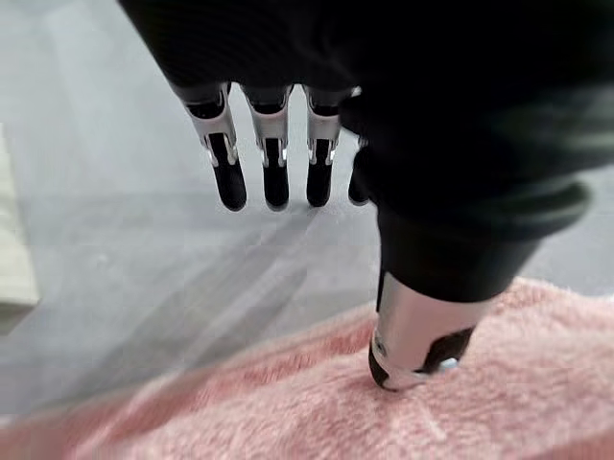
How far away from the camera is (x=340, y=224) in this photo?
0.17 metres

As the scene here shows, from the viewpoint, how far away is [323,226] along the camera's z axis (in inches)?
6.67

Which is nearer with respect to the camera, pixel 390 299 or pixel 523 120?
pixel 523 120

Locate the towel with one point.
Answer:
(288, 402)

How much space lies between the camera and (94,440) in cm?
13.6

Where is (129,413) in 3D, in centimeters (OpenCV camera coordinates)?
(-8.6, 7.7, 14.0)

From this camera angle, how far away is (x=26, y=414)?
14.3 centimetres

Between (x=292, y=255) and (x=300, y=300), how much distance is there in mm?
26

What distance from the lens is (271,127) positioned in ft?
0.46

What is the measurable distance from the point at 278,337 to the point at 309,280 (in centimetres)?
3.3

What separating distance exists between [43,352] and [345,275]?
0.528ft

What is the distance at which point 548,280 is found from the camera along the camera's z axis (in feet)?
0.47

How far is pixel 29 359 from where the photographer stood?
0.504 ft

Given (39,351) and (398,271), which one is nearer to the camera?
(398,271)

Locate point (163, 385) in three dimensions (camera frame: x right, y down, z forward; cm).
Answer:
(-7.1, 6.6, 14.4)

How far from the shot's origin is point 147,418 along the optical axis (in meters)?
0.14

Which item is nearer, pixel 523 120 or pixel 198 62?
pixel 523 120
